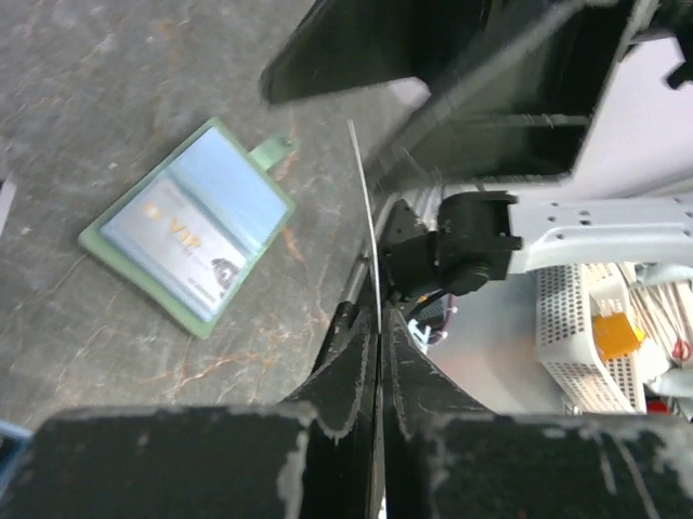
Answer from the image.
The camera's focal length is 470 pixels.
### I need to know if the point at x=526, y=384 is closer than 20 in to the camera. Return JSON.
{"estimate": false}

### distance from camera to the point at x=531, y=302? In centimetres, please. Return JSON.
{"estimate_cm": 80.1}

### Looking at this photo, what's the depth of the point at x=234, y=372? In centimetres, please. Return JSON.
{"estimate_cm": 35.4}

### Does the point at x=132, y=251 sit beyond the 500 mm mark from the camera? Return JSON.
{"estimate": false}

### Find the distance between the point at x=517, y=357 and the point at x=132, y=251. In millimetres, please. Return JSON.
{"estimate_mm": 577}

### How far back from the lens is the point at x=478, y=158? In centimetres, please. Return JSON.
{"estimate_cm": 15.7}

